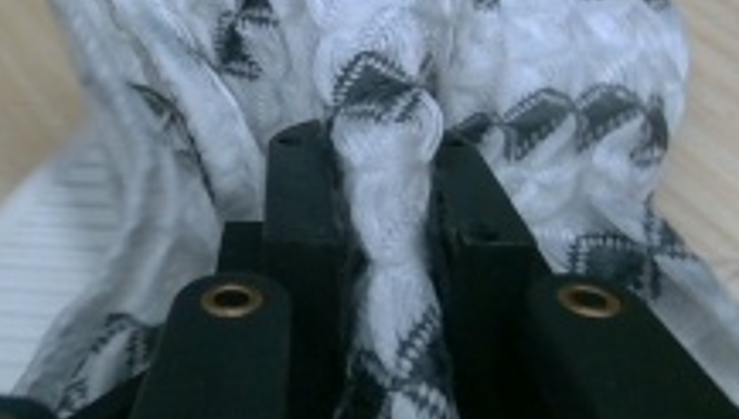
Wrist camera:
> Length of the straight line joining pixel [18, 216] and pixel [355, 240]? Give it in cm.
Roughly 8.8 cm.
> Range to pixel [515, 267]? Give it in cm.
Roughly 7.5 cm.
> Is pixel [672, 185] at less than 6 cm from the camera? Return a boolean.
False
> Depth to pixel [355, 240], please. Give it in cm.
Roughly 8.2 cm.
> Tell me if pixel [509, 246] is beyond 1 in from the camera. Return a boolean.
True
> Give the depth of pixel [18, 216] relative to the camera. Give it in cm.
Roughly 13.9 cm.
